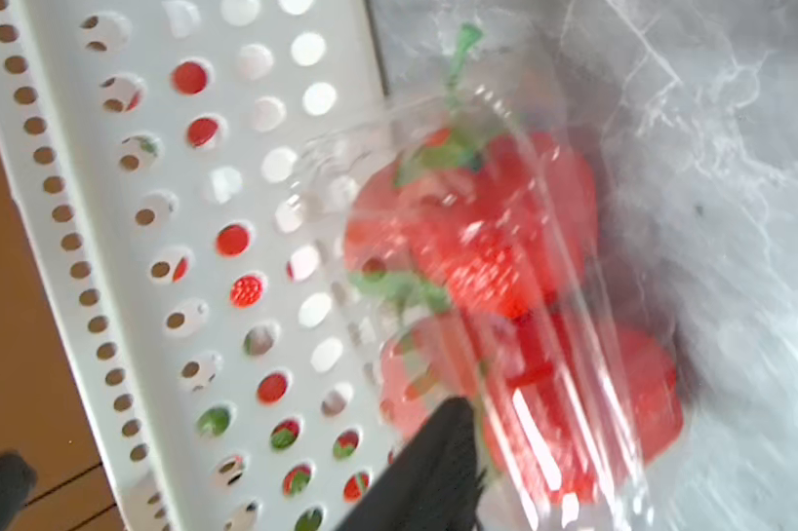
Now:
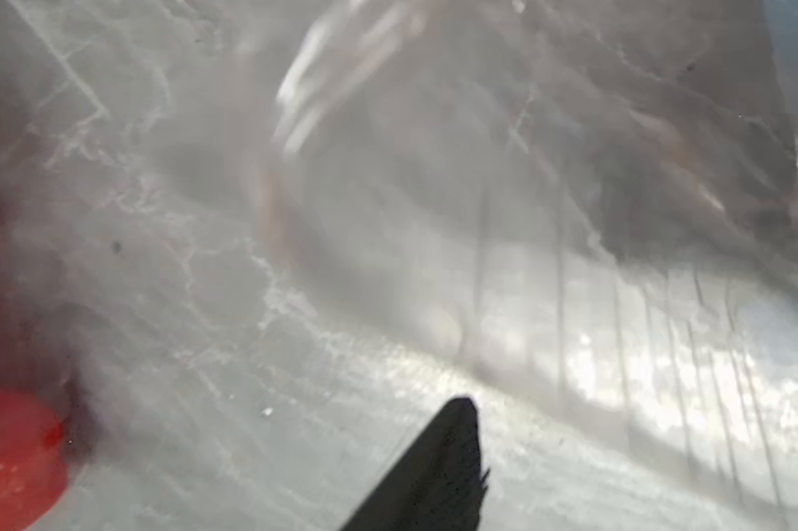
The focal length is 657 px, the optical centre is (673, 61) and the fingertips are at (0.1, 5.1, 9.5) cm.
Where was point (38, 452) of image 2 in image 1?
[664, 390]
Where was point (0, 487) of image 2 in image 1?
[643, 415]
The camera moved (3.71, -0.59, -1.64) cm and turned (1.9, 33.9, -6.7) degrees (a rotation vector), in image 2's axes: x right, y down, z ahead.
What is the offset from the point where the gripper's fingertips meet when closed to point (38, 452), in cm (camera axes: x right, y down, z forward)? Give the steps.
Match in image 1: (664, 390)
Lens distortion: small
With the camera's turn undone = (664, 390) rotated by (-1.9, -33.9, 6.7) degrees = (157, 471)
Parallax in x = 157 - 38 = 119 px
Pixels from centre = 157 - 673 = -516 px
Depth = (focal length * move right - pixels from centre * move ahead) / parallax = (657 * 3.71 - (-516) * (-1.64)) / 119 = (2437.47 - 846.24) / 119 = 1591.23 / 119 = 13.4 cm
Right of the camera ≈ -13.0 cm
Down from the camera ≈ 7.5 cm
From the fingertips = (right, down, depth) - fingertips = (-13.0, 7.5, 13.4) - (0.1, 5.1, 9.5) = (-13.1, 2.4, 3.9) cm
Between the fingers? no
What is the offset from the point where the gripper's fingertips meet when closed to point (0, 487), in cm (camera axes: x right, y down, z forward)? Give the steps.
Match in image 1: (643, 415)
Lens distortion: small
With the camera's turn undone = (643, 415) rotated by (-1.9, -33.9, 6.7) degrees = (118, 511)
Parallax in x = 118 - 0 = 118 px
Pixels from centre = 118 - 673 = -555 px
Depth = (focal length * move right - pixels from centre * move ahead) / parallax = (657 * 3.71 - (-555) * (-1.64)) / 118 = (2437.47 - 910.2) / 118 = 1527.27 / 118 = 12.9 cm
Right of the camera ≈ -13.3 cm
Down from the camera ≈ 7.8 cm
From the fingertips = (right, down, depth) - fingertips = (-13.3, 7.8, 12.9) - (0.1, 5.1, 9.5) = (-13.4, 2.7, 3.4) cm
Between the fingers? no
